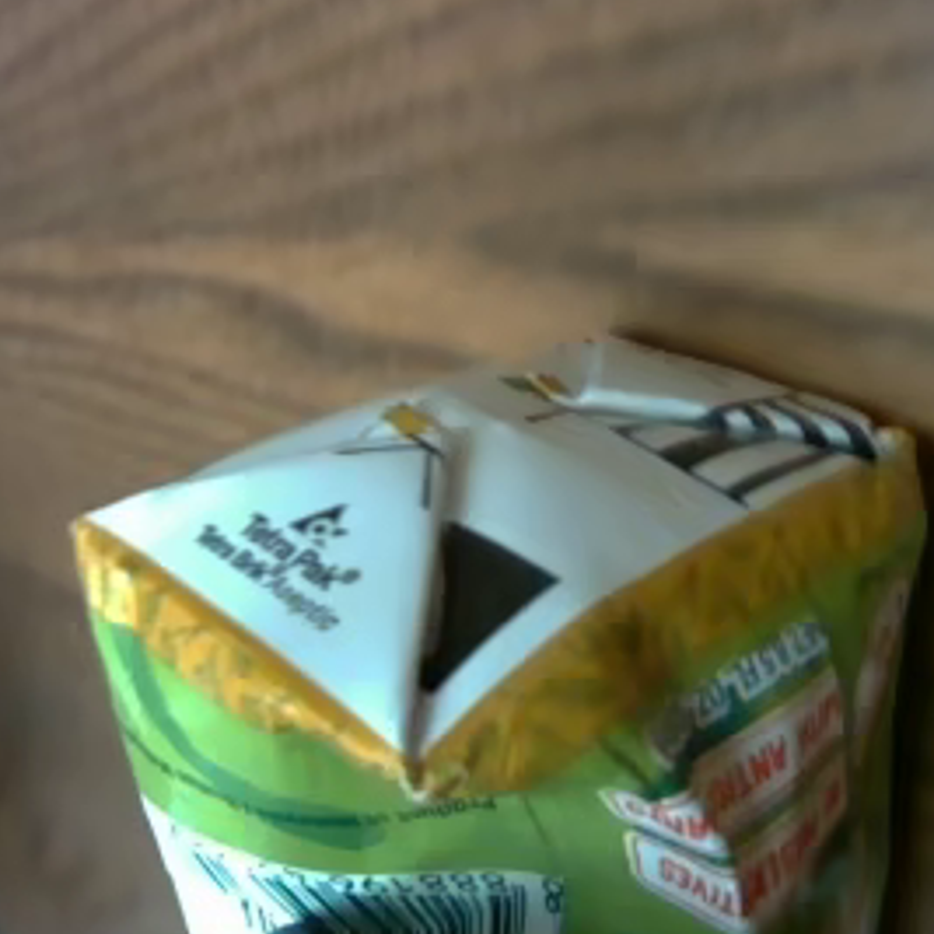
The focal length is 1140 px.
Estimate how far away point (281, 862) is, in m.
0.082
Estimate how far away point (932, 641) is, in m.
0.101
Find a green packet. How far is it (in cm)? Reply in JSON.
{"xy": [501, 620], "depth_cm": 7.4}
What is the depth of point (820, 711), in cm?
8.4
